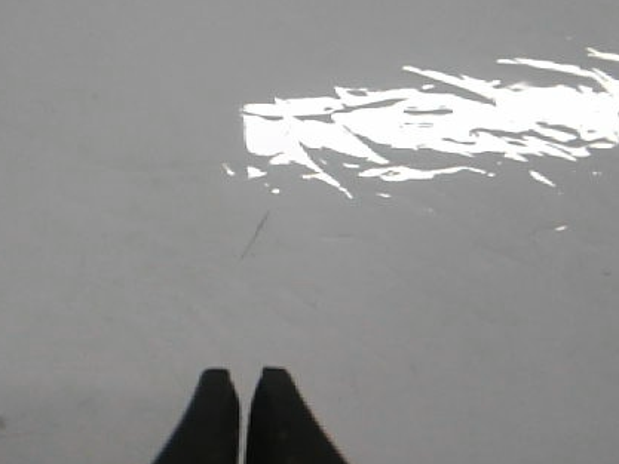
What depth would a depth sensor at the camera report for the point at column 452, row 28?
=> Approx. 0.244m.
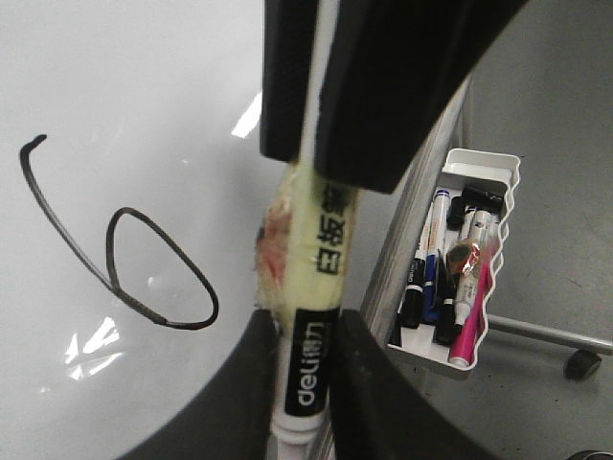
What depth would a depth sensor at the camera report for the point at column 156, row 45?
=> Approx. 0.209m.
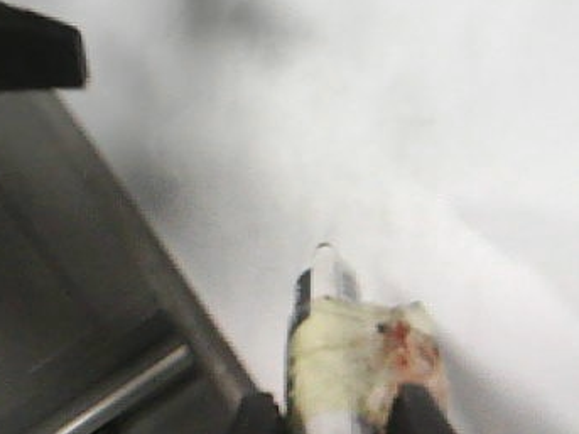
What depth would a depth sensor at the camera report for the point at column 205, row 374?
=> Approx. 0.355m.
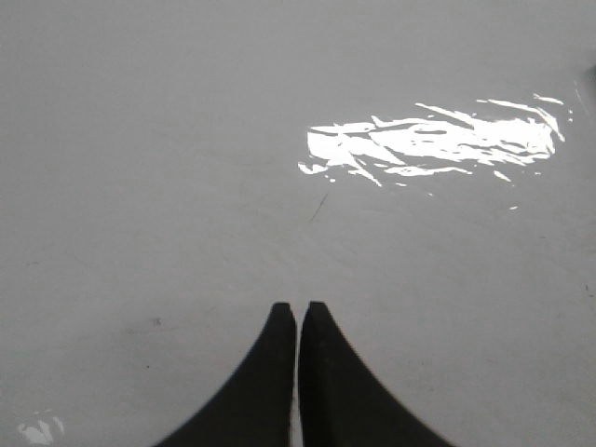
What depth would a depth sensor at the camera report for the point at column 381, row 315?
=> Approx. 0.194m.
